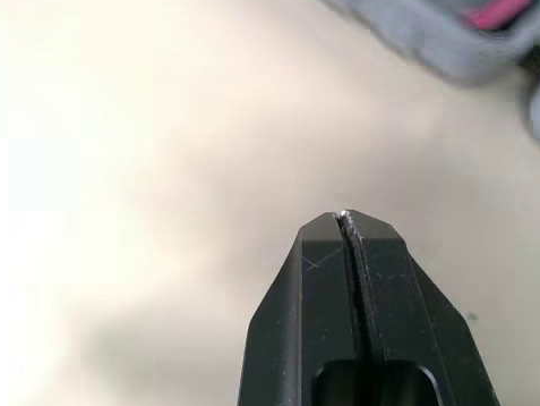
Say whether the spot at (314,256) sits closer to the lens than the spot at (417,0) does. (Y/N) Y.
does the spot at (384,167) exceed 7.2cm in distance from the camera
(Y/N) Y.
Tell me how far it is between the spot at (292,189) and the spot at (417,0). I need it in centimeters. 6.6
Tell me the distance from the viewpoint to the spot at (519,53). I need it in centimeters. 12.4
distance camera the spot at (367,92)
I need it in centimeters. 12.9
